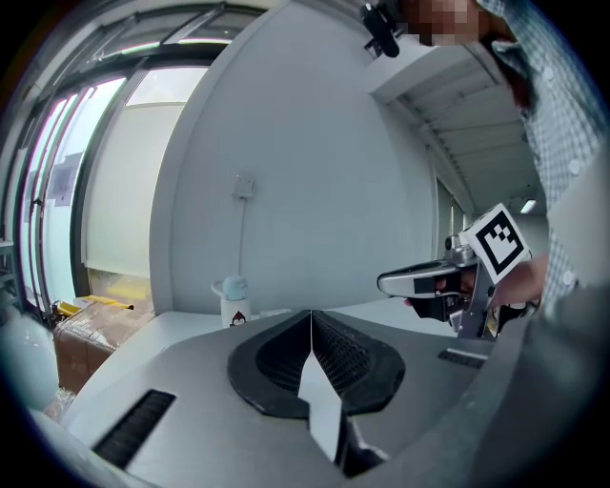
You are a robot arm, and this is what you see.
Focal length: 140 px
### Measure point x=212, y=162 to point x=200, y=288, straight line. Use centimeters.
51.5 cm.

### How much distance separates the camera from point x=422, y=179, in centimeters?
117.9 cm.

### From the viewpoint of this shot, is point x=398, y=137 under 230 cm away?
Yep.

